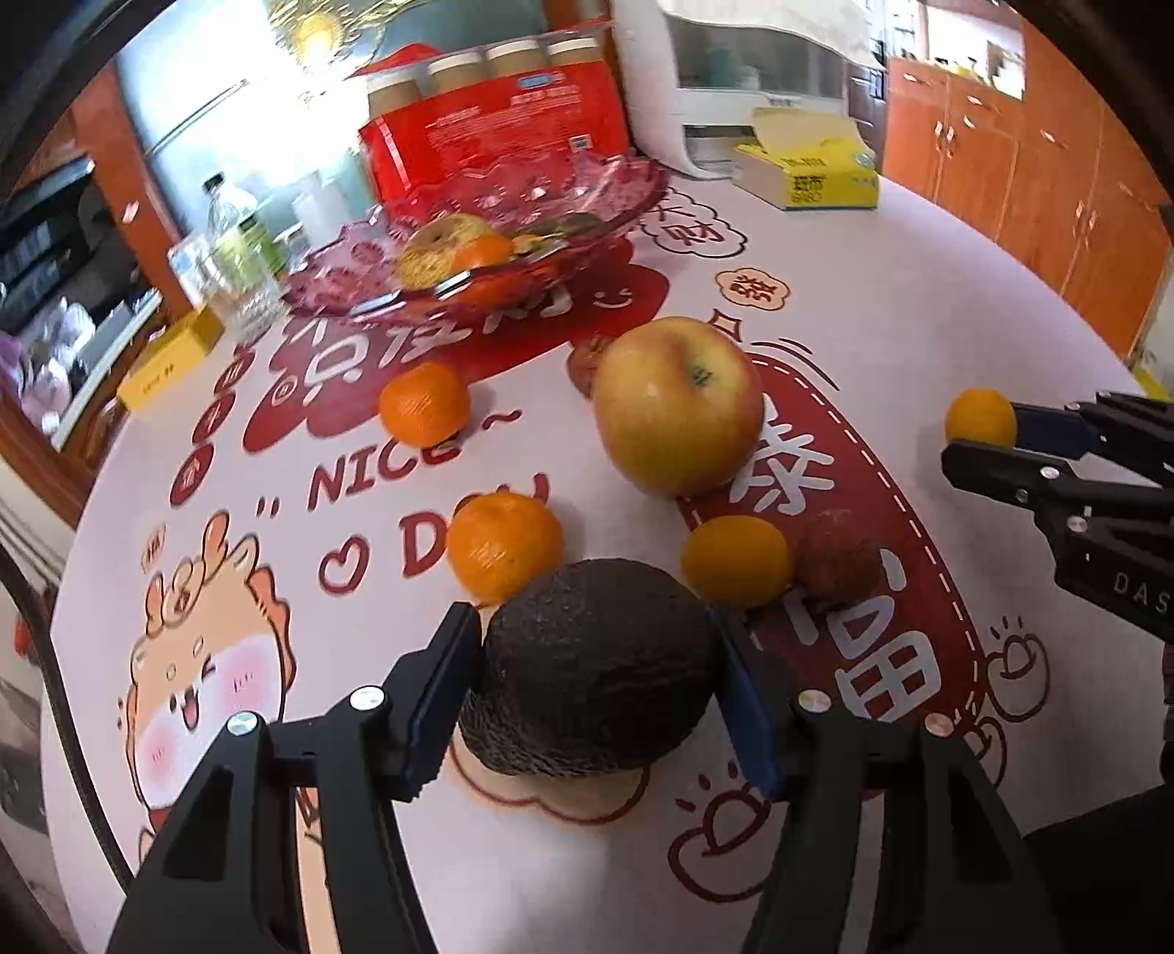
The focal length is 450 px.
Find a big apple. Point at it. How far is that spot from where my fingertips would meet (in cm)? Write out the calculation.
Where the fingertips would meet: at (583, 615), depth ≈ 13.1 cm
Big apple: at (679, 392), depth ≈ 14.0 cm
Ahead = object depth − fingertip depth = 14.0 − 13.1 = 0.9 cm
Right of the fingertips ≈ 3.1 cm
Down from the fingertips ≈ -6.9 cm
Total distance = √(ahead² + right² + down²) = √(0.9² + 3.1² + (-6.9)²) = 7.6 cm
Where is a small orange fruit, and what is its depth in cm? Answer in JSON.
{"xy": [735, 561], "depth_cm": 13.3}
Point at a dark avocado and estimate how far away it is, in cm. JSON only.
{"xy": [601, 671], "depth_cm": 8.8}
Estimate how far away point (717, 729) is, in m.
0.126
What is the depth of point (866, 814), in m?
0.098
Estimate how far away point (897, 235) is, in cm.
29.9
